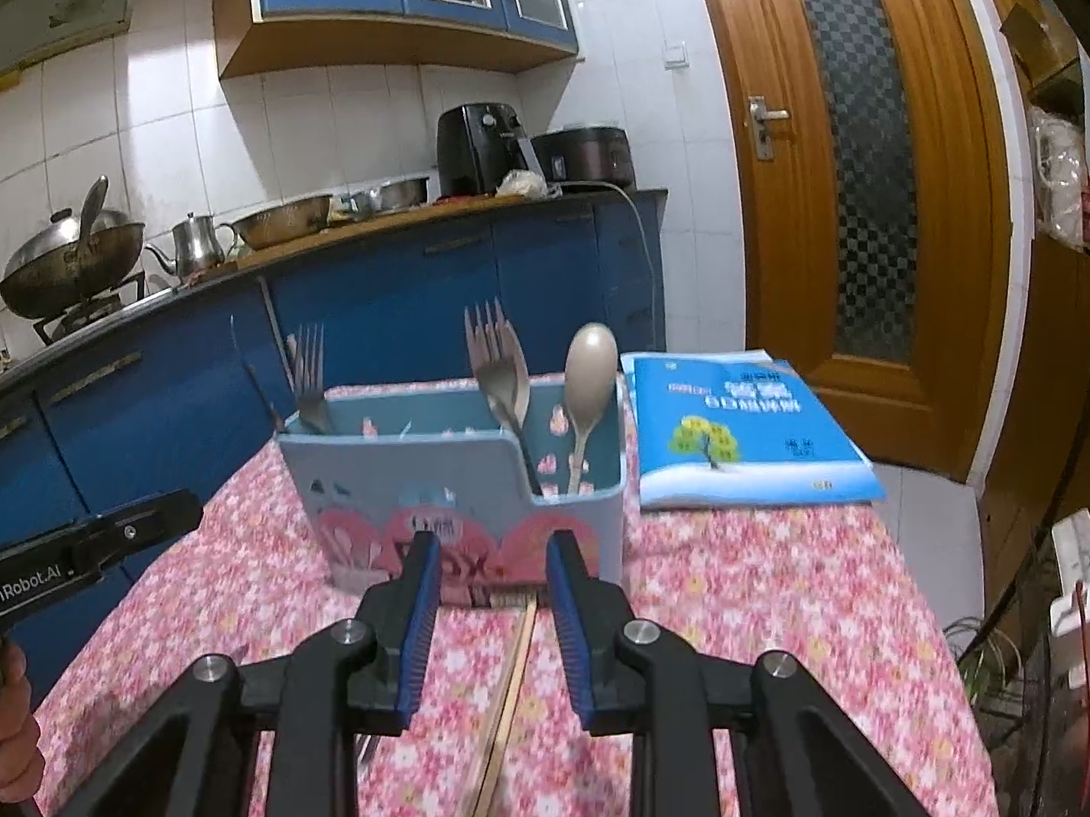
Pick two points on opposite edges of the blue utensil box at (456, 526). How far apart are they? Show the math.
Physical size ≈ 12.7 cm
Opposite edges: (449, 386), (460, 604)
Size in the image = sqrt((460 - 449)^2 + (604 - 386)^2) = 218 px
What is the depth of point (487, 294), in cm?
92.2
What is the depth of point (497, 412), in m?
0.259
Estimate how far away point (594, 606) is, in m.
0.089
